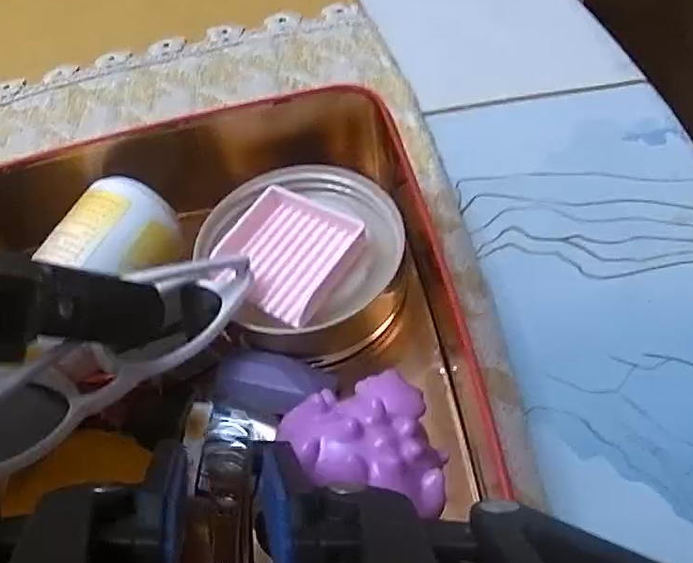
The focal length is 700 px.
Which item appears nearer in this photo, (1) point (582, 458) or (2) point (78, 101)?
(1) point (582, 458)

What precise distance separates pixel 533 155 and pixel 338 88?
10.9 cm

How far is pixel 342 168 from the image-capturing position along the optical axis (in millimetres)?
264

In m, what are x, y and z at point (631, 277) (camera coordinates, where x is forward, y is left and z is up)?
(0.267, -0.116, 0.002)

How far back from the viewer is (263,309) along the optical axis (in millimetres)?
229

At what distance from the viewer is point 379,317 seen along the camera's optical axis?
236 millimetres

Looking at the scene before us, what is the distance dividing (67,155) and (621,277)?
0.224m

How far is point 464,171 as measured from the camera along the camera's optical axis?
30.9 centimetres

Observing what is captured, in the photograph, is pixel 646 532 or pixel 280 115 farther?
pixel 280 115

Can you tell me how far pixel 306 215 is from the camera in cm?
25.2

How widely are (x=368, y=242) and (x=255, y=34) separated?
0.670 ft

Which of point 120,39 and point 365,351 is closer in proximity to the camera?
point 365,351

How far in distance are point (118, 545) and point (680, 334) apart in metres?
0.230

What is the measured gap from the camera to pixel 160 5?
1.391 feet

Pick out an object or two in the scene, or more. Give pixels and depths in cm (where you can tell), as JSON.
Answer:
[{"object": "round tin lid", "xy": [380, 254], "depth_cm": 23.8}, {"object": "small brown bottle", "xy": [225, 498]}, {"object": "red tin box", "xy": [436, 254], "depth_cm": 20.1}, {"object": "purple toy", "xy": [370, 432], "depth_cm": 17.9}, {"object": "pink ribbed tray", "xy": [295, 254], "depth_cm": 24.1}]

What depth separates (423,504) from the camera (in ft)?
0.567

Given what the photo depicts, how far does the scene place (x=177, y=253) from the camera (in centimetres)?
24.6

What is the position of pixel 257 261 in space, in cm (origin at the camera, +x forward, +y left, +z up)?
(24.1, 3.1, 0.7)
